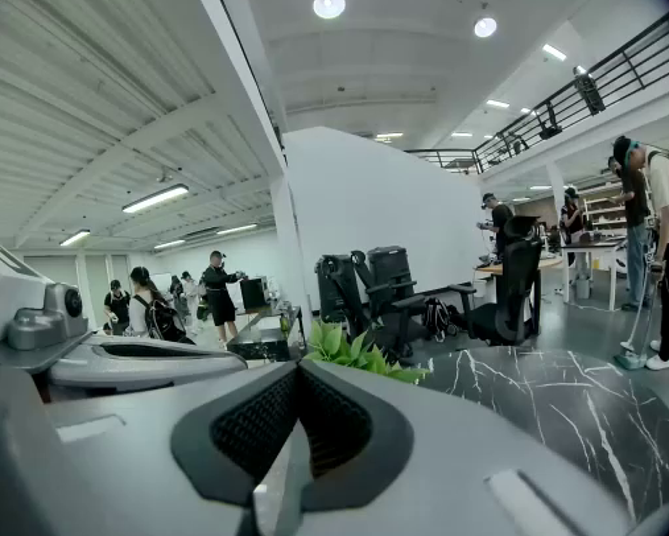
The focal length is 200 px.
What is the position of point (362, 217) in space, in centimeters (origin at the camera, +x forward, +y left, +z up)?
(345.1, -49.5, 88.6)

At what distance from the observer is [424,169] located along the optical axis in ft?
12.39

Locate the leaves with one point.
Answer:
[356, 354]

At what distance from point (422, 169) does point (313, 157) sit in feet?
7.35

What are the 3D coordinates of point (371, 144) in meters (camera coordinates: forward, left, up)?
(3.564, -0.780, 2.404)

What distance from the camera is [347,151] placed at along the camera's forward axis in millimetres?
3460

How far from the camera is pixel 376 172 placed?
11.627 feet

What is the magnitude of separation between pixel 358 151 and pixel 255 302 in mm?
3299

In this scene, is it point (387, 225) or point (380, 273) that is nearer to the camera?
point (380, 273)

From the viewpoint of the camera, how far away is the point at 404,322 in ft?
4.42

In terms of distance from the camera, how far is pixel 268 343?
4.447 ft

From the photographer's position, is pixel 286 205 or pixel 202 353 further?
pixel 286 205

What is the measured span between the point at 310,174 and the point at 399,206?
171.4 centimetres

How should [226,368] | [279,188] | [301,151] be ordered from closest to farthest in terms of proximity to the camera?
[226,368], [279,188], [301,151]

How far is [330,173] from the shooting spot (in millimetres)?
3376

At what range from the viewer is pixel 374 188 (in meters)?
3.52

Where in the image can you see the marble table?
(568, 407)

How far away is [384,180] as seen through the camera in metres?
3.57

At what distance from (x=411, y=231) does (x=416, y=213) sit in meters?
0.39
